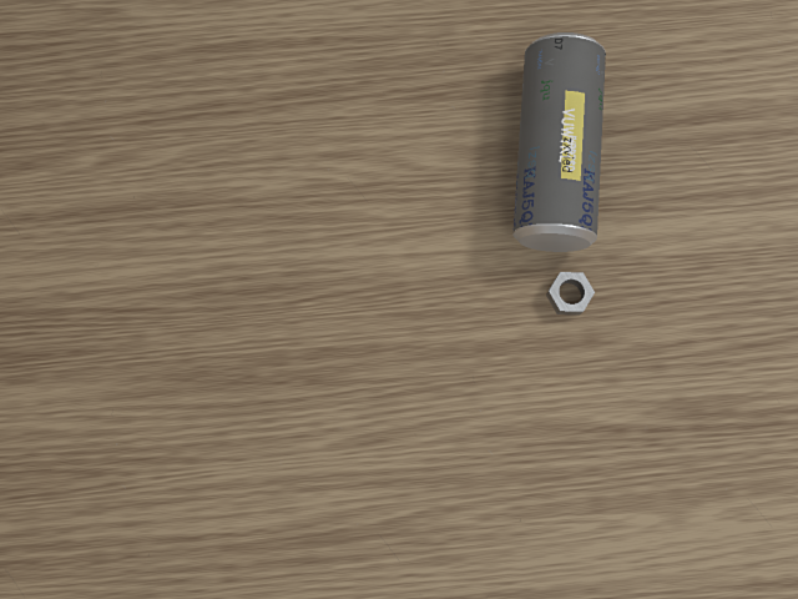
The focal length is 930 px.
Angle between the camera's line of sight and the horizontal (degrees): 79
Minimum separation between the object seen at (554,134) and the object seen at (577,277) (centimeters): 1.5
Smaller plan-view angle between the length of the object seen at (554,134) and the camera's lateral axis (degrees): 85
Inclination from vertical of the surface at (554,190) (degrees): 78
